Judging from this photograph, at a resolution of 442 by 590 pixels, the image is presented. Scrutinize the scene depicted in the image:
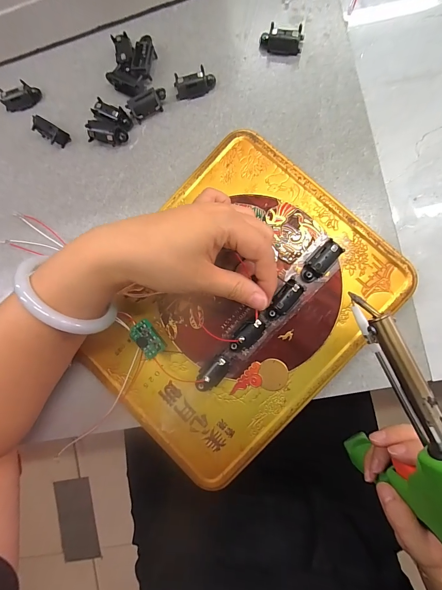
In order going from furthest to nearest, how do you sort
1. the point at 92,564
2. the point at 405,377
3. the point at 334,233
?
the point at 92,564
the point at 334,233
the point at 405,377

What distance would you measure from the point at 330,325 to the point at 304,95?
0.20 meters

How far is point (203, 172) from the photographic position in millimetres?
249

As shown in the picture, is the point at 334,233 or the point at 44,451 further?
the point at 44,451

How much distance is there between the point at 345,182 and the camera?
0.815 feet

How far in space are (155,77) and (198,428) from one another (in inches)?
12.12

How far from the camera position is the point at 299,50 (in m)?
0.26

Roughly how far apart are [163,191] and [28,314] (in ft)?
0.49

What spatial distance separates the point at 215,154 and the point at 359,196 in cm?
12.4

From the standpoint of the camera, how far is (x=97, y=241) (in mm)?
175

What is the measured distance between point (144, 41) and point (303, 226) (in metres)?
0.21

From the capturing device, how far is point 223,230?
18.0cm

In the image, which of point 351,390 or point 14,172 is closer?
point 351,390

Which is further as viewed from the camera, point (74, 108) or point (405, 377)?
point (74, 108)

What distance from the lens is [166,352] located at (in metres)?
0.24

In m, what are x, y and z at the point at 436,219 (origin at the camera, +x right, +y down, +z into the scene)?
(0.173, -0.060, 0.240)

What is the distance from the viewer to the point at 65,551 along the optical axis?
1068 millimetres

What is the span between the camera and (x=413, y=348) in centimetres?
23.9

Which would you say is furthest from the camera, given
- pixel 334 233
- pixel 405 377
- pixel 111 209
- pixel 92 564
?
pixel 92 564

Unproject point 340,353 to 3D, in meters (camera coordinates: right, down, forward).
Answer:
(0.091, 0.045, 0.229)

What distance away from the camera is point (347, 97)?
0.25 m

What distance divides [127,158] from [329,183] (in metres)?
0.18

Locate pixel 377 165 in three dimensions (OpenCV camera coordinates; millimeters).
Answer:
(129, -107, 247)
